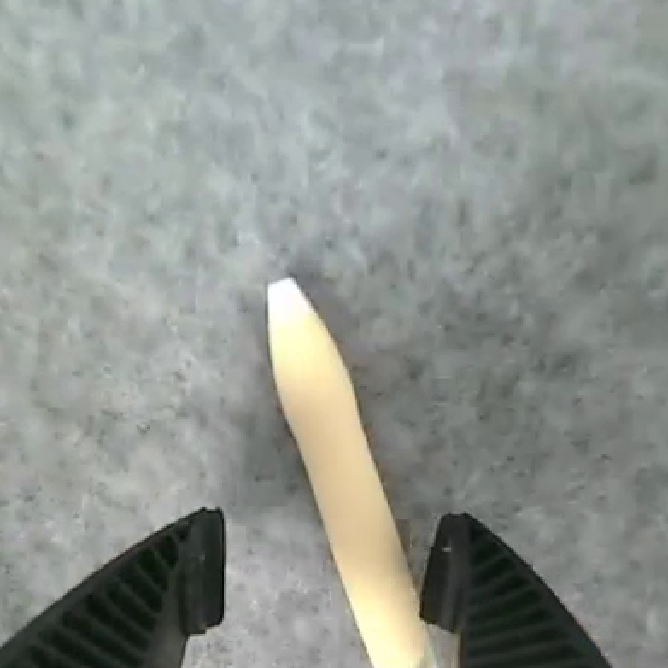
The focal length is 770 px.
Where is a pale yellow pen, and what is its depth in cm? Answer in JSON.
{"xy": [332, 436], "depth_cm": 12.4}
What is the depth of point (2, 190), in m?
0.116
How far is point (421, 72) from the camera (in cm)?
11.2
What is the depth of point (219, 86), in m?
0.112
